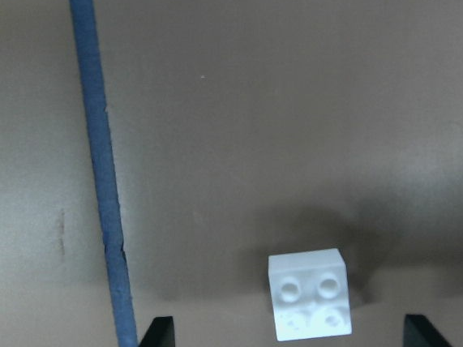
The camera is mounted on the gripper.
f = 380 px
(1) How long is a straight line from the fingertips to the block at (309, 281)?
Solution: 1.9 cm.
